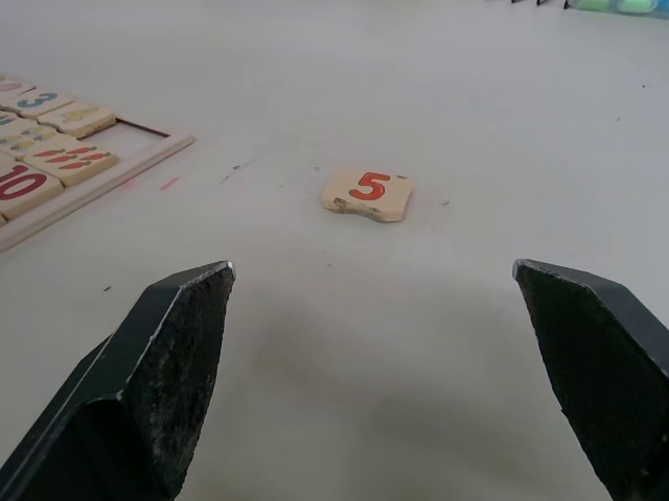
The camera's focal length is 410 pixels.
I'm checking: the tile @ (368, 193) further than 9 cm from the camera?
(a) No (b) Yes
b
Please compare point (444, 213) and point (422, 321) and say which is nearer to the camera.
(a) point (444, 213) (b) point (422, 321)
b
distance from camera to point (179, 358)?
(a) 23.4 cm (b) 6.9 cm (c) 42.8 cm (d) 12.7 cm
b
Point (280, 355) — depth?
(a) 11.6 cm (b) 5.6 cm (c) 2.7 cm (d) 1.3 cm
a
